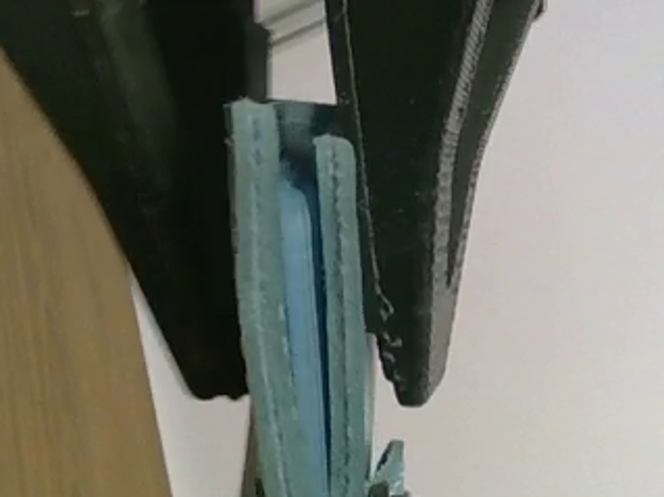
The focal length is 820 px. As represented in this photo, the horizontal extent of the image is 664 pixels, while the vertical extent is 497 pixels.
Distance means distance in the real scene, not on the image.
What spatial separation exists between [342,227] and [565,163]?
0.56 m

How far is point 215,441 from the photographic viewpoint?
2.048 ft

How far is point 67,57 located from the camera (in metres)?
0.09

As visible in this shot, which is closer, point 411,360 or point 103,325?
point 411,360

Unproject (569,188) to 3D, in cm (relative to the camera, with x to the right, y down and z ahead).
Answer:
(17.4, -4.4, 60.6)

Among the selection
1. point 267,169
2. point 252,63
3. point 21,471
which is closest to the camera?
point 267,169

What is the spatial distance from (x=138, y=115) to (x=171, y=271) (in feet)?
0.06

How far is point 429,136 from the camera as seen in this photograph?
0.08 meters

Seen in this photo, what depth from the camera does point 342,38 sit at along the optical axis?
81mm

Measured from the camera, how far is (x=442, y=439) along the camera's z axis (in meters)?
0.57

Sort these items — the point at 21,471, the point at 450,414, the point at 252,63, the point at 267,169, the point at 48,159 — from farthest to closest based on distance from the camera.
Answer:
the point at 48,159
the point at 450,414
the point at 21,471
the point at 252,63
the point at 267,169

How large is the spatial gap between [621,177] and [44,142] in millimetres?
437

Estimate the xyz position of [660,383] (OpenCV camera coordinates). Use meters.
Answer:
(0.216, 0.089, 0.537)

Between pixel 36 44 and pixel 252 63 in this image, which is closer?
pixel 36 44

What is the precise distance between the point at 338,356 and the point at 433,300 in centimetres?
1.6

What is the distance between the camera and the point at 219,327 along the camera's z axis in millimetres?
106

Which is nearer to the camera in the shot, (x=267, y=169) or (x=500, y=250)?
(x=267, y=169)

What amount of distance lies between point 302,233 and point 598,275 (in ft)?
1.74

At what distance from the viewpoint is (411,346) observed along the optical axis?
3.73 inches

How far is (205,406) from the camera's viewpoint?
25.09 inches

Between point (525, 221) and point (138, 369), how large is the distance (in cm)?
31.7

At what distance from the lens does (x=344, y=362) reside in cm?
8.3

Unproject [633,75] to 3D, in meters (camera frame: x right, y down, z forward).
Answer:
(0.226, -0.129, 0.618)
